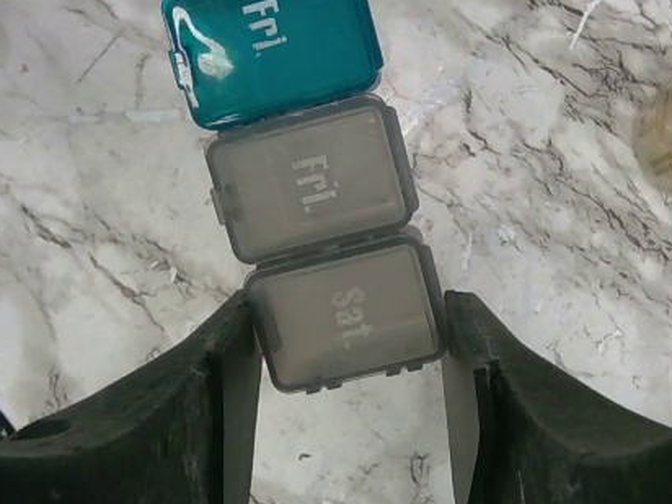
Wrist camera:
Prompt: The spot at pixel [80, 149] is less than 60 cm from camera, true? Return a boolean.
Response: true

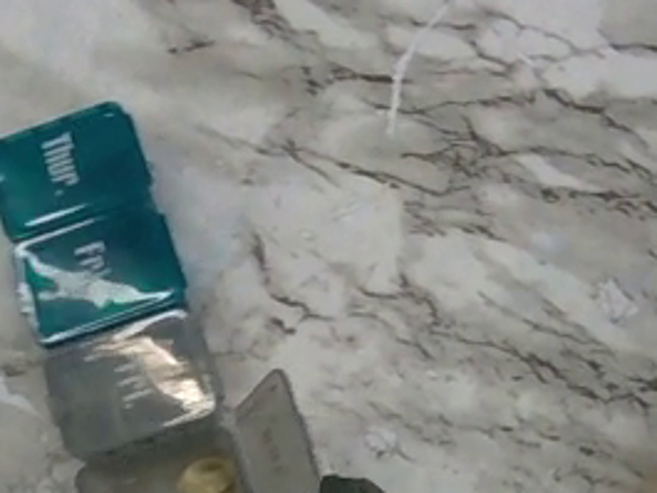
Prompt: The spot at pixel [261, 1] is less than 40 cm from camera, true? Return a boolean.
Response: true

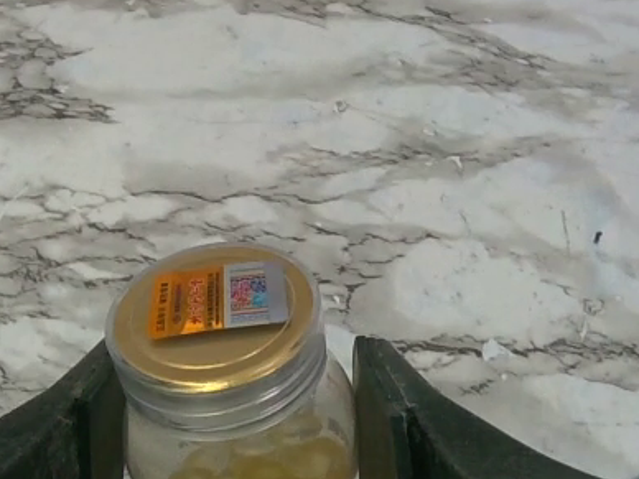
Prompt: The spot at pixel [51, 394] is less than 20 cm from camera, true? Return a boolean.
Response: true

